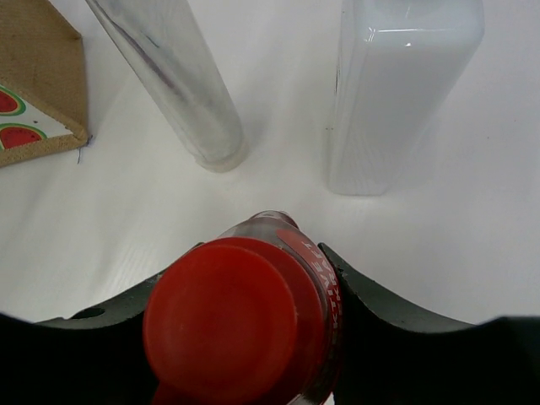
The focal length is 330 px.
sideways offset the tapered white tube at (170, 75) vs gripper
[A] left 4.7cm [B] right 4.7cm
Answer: A
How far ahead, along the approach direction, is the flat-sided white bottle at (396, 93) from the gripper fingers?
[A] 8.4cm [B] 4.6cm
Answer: B
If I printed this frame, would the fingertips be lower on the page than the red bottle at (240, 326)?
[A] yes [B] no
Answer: B
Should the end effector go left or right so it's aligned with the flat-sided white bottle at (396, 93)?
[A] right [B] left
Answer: A
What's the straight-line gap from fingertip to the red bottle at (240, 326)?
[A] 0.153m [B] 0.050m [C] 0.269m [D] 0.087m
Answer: D
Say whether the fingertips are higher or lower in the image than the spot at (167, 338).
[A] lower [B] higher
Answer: B
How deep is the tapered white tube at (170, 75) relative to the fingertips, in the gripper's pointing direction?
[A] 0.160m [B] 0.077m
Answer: B
